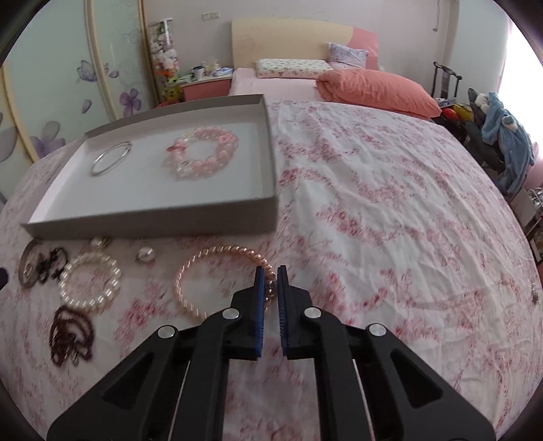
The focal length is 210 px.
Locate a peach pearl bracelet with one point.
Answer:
(217,258)

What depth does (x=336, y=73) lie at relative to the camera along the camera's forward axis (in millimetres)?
922

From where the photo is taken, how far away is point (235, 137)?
215mm

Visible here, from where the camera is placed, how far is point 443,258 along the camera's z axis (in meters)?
0.132

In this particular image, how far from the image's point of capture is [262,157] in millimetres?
202

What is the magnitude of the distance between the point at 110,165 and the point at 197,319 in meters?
0.240

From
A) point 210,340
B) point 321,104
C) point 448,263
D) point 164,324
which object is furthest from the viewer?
point 321,104

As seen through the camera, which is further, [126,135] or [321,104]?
[321,104]

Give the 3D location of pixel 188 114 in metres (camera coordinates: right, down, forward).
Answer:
(-0.120, -0.153, 0.258)

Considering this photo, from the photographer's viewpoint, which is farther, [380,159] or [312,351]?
[380,159]

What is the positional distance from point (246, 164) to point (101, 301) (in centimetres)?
17.8

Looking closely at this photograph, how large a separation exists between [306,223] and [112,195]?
0.659 ft

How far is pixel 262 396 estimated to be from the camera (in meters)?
0.083

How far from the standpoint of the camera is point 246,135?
23.4cm

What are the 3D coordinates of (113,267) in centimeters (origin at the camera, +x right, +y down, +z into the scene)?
(-12.0, 3.6, 12.4)

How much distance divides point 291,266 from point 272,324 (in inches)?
1.60

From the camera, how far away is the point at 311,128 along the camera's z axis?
0.251 meters

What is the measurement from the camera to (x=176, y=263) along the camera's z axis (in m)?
0.134
